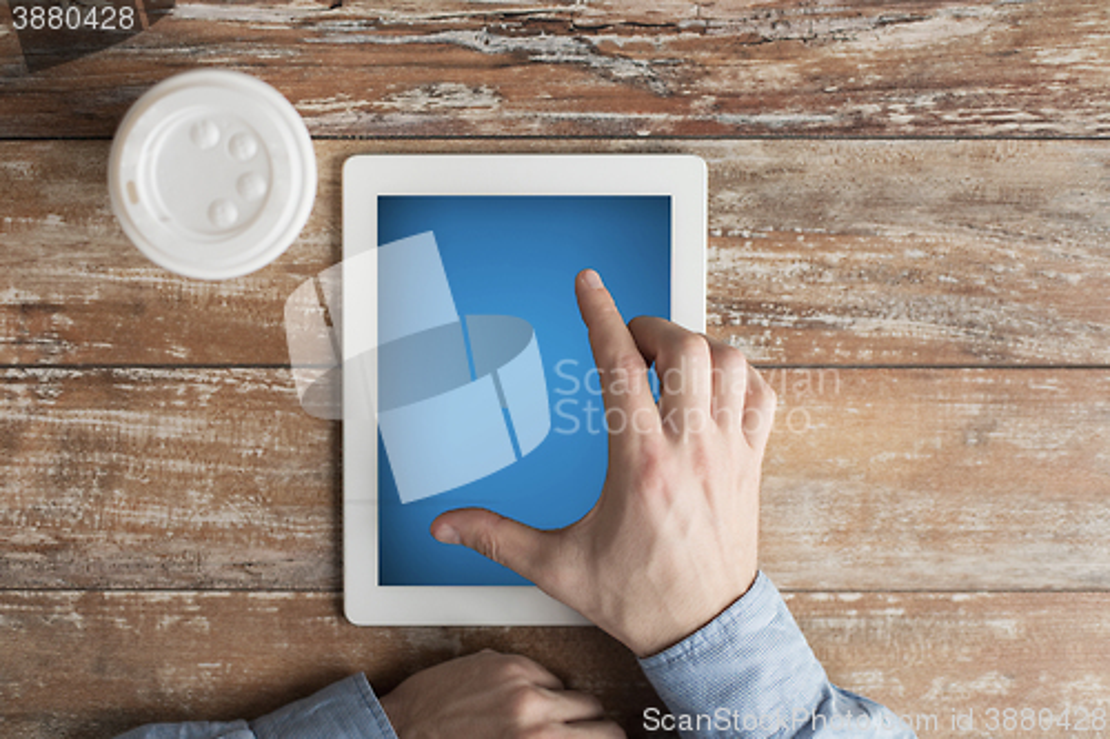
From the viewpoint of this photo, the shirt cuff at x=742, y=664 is 37.6 cm away.
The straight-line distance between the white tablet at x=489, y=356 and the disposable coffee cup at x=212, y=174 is 15.6 cm.
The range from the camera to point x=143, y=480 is 43.6 cm.
